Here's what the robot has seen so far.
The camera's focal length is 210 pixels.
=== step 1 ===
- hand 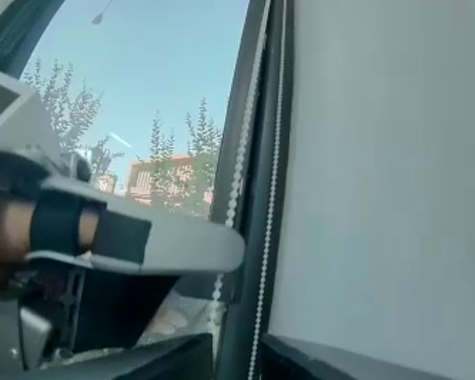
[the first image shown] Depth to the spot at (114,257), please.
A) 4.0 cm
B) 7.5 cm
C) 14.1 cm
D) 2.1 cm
B

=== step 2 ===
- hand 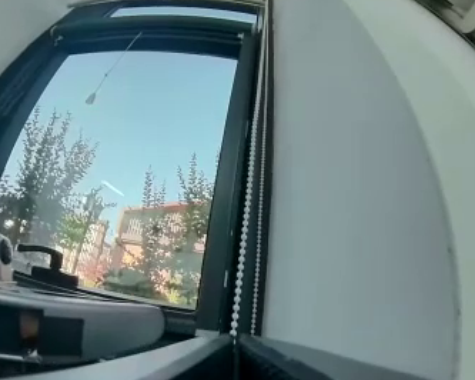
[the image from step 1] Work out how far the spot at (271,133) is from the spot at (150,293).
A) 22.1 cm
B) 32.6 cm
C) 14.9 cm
A

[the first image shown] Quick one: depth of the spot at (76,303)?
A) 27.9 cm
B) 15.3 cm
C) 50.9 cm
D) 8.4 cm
D

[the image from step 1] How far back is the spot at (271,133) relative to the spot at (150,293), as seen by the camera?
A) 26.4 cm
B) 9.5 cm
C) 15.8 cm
C

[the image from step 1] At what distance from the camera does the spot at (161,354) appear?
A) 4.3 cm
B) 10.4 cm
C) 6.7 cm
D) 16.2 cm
C

